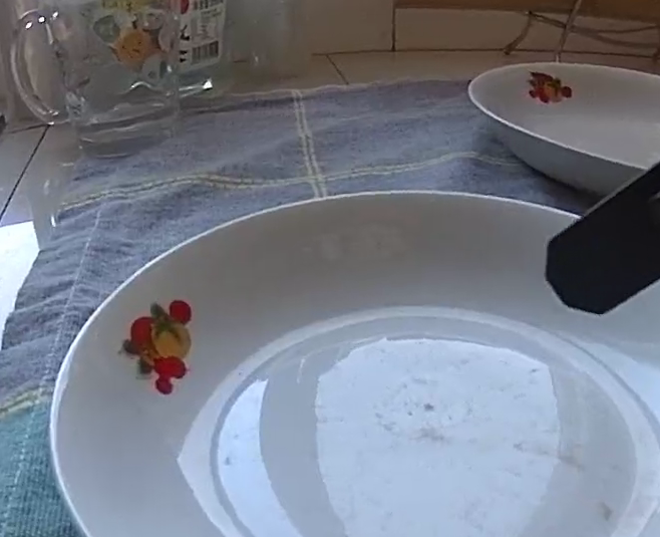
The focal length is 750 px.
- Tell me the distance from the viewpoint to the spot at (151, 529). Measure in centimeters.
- It's about 14.7 cm away.
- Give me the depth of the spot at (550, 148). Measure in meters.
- I'd estimate 0.309 m.
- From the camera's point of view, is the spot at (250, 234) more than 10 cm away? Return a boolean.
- true
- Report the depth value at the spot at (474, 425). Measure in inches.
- Estimated at 7.6 in.
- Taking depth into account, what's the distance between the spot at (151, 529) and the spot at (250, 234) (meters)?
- That's roughly 0.115 m.
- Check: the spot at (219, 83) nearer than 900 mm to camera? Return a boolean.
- true
